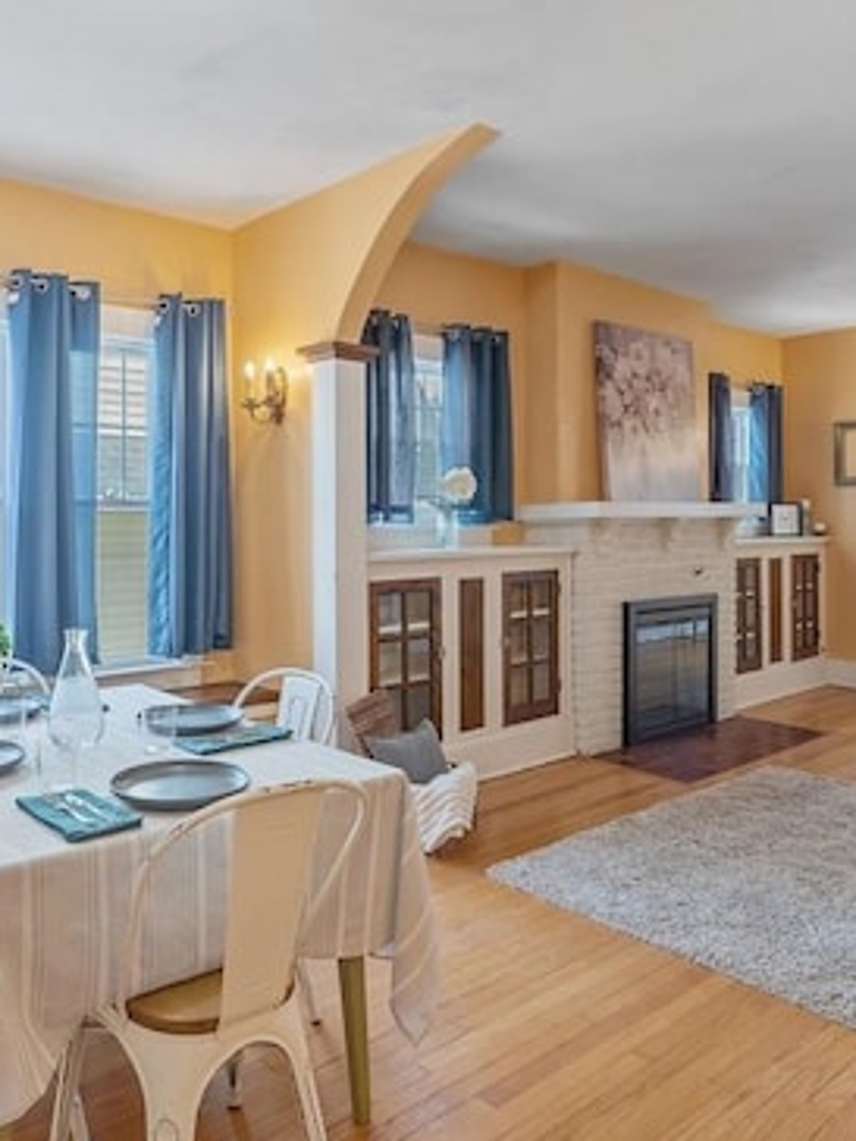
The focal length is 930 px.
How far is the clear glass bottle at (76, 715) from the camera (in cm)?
216.4
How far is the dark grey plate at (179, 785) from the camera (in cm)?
195.7
